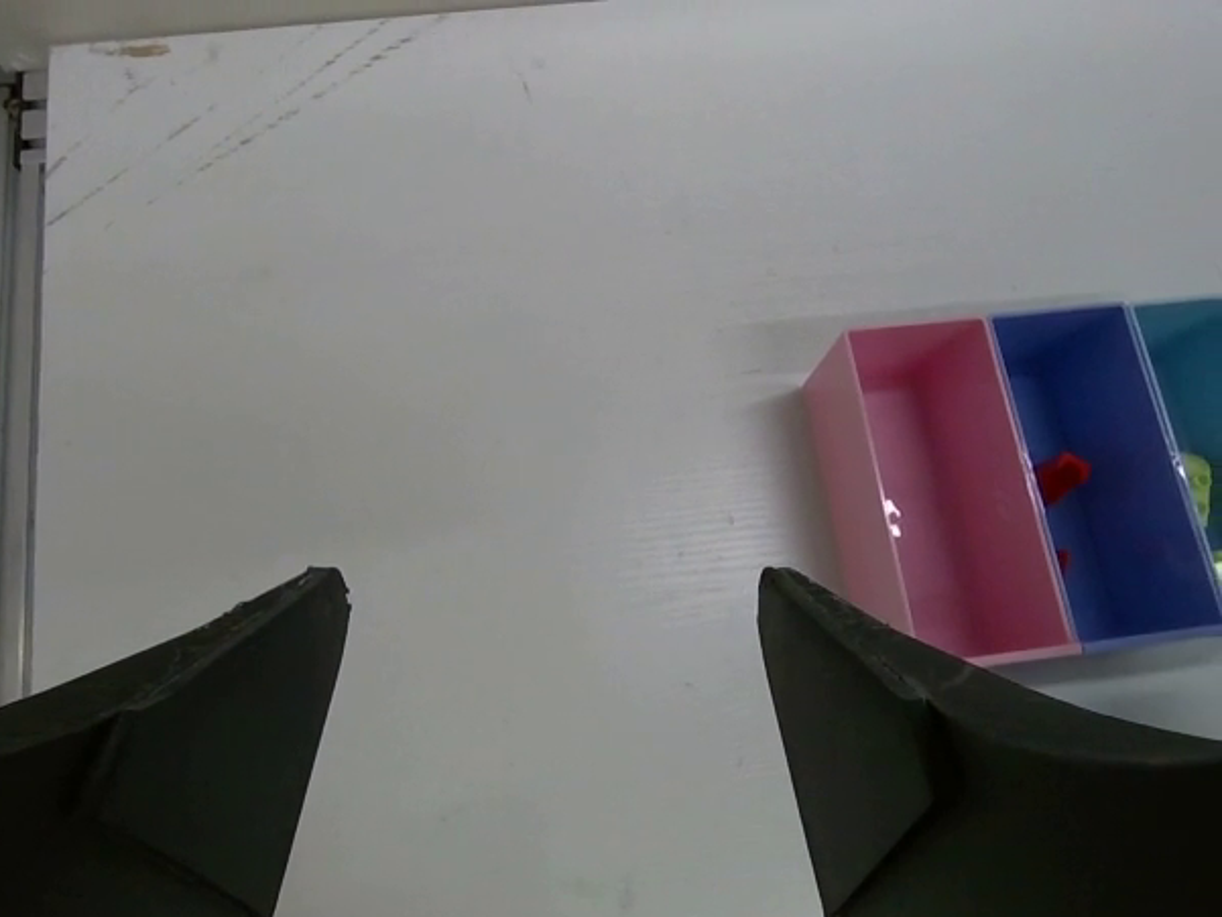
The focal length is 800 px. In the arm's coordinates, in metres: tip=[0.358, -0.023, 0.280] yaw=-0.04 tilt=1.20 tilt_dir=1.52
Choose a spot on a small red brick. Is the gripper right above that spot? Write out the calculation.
Small red brick: at (1060, 476)
Where the gripper would land: (545, 691)
Error right in the picture ≈ 0.272 m
Error up in the picture ≈ 0.108 m
Picture right, in the arm's axes = (cos(yaw), sin(yaw)) = (cos(-0.04), sin(-0.04)) = (0.999, -0.040)
Picture up, in the arm's axes = (-sin(yaw), cos(yaw)) = (0.040, 0.999)
Move = error right × picture right + error up × picture up = 0.272 × (0.999, -0.040) + 0.108 × (0.040, 0.999) = (0.276, 0.097) m
Target = tip + move = (0.358, -0.023) + (0.276, 0.097) = (0.634, 0.074) m
Length of the move = √(0.276² + 0.097²) = 0.293 m
Lined up (within 0.02 m)? 0.293 ≥ 0.02, so no
